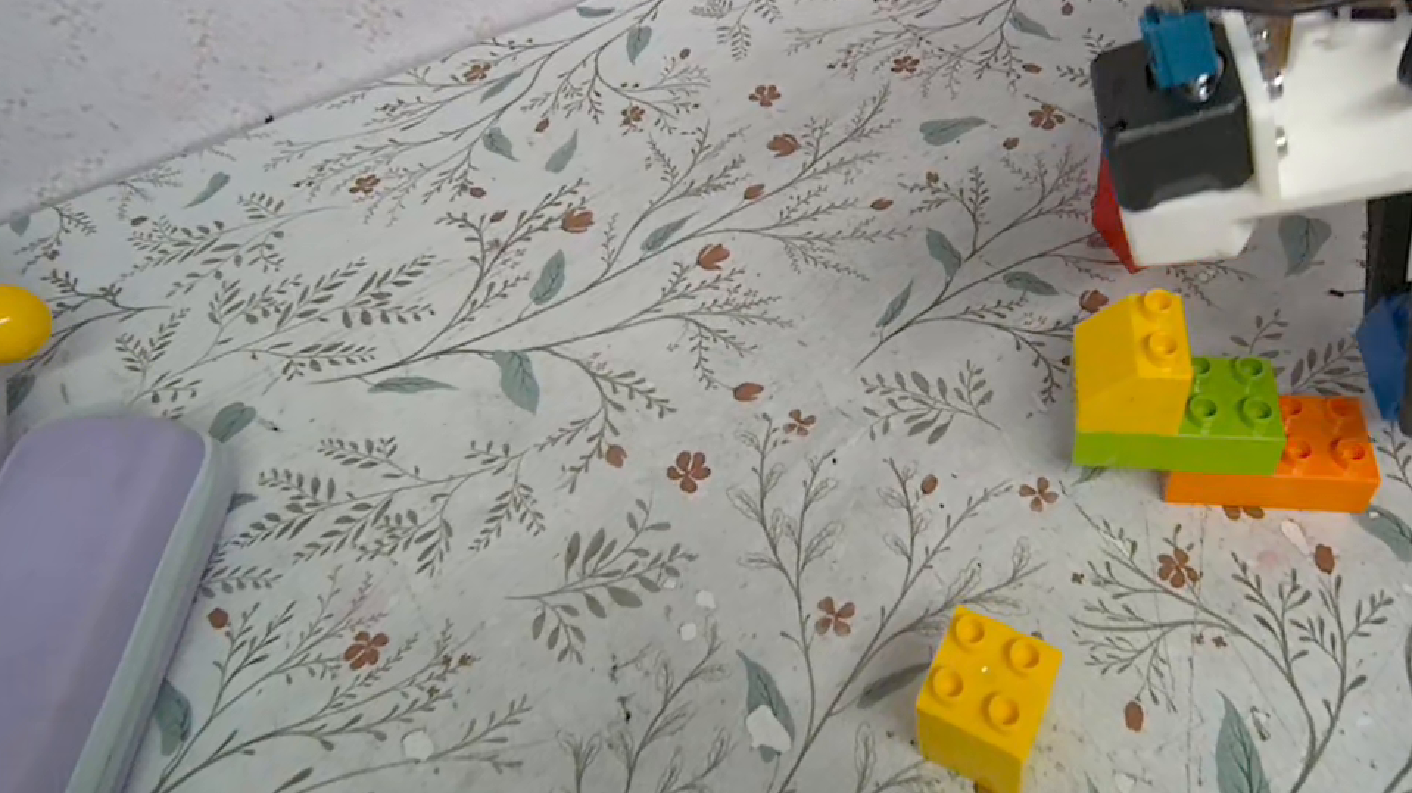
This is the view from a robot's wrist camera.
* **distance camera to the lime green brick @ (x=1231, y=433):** 31.0 cm
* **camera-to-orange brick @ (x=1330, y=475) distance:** 31.4 cm
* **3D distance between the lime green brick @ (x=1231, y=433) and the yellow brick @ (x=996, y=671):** 10.6 cm
